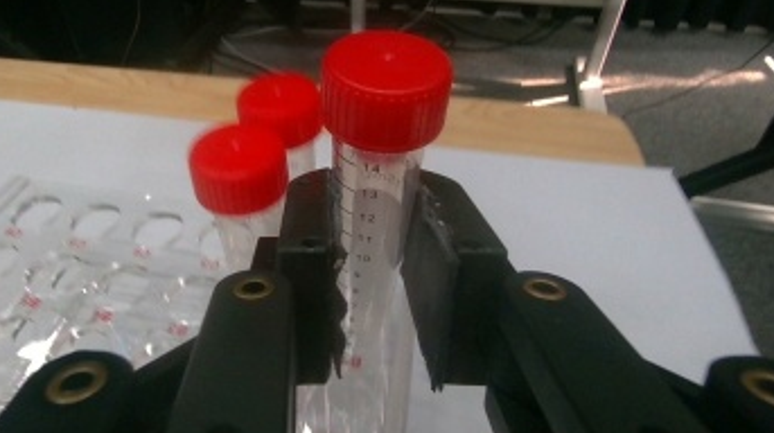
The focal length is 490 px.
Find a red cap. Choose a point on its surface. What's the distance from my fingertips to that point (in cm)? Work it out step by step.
Where the fingertips would meet: pixel (360, 214), depth ≈ 11.2 cm
Red cap: pixel (387, 68), depth ≈ 6.2 cm
Ahead = object depth - fingertip depth = 6.2 - 11.2 = -5.0 cm
Right of the fingertips ≈ -0.1 cm
Down from the fingertips ≈ -2.1 cm
Straight-line distance = sqrt(ahead^2 + right^2 + down^2) = sqrt((-5.0)^2 + (-0.1)^2 + (-2.1)^2) = 5.4 cm
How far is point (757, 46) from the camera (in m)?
1.673
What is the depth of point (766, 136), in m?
1.024
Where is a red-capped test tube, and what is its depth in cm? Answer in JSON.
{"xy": [278, 102], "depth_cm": 11.6}
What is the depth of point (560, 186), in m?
0.277
